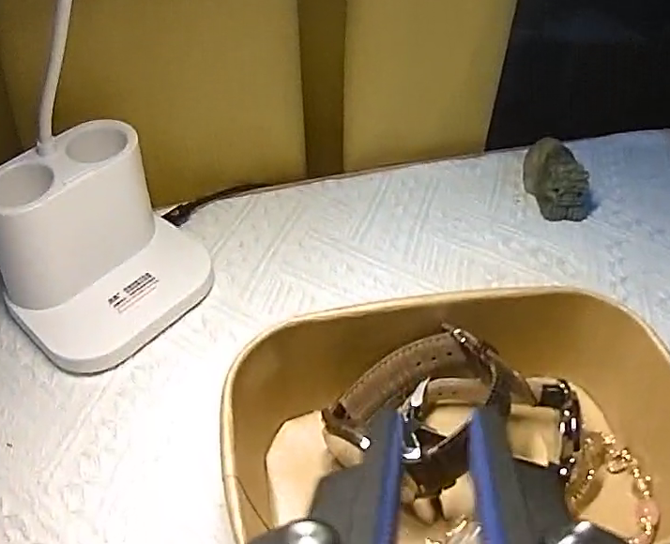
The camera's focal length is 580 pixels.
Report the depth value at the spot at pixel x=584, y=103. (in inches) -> around 20.4 in
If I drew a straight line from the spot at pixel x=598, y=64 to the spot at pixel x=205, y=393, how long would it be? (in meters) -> around 0.590 m
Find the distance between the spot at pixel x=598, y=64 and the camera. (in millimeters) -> around 602 mm
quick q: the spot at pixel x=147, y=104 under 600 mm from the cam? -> yes
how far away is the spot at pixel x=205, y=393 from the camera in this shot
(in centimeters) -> around 25.1 cm
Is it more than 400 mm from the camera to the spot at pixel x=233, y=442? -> no
